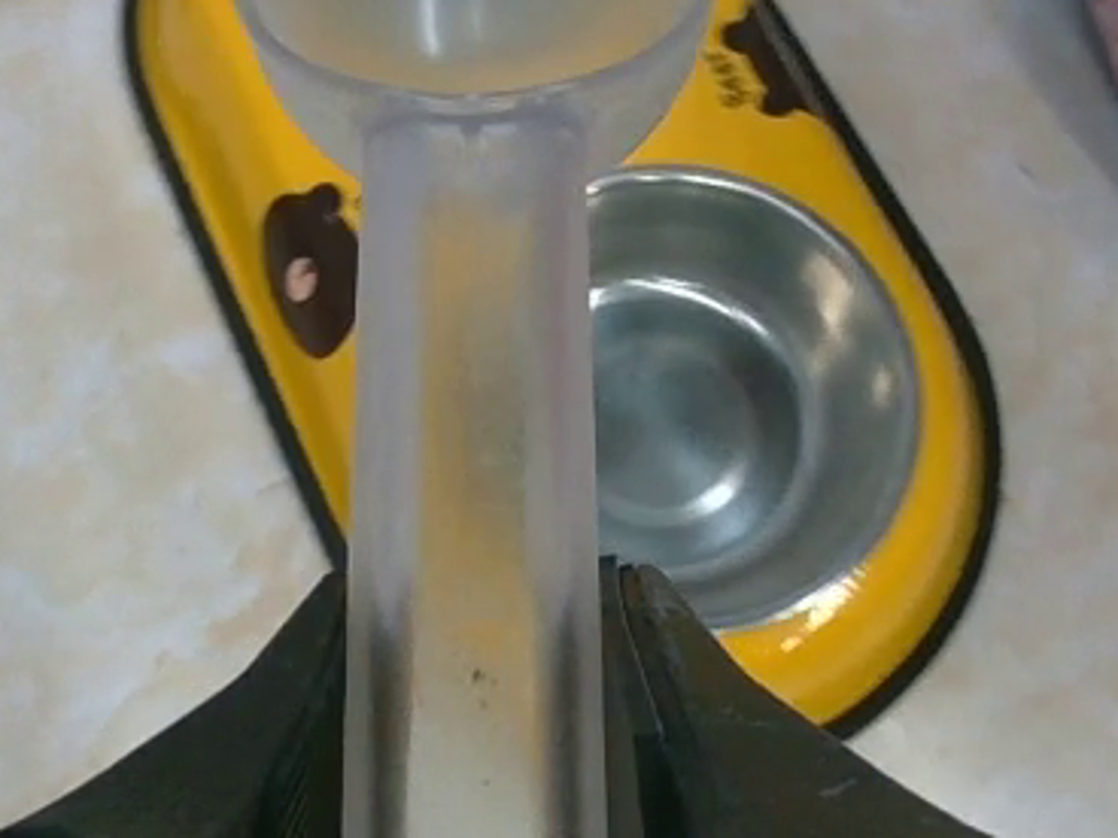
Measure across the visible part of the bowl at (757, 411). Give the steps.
Physical size: about 13.1 cm
Edge pixels: (748, 181), (764, 621)
Size in the image = sqrt((764 - 748)^2 + (621 - 181)^2) = 440 px
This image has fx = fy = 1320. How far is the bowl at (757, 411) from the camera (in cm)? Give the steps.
Distance from the camera = focal length * physical size / size in the image = 1320 * 13.1 / 440 = 39.3 cm
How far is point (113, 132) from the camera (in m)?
0.44
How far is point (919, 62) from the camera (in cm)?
46.1
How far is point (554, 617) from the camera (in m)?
0.12
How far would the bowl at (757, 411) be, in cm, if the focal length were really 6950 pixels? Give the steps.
Distance from the camera = focal length * physical size / size in the image = 6950 * 13.1 / 440 = 206.9 cm
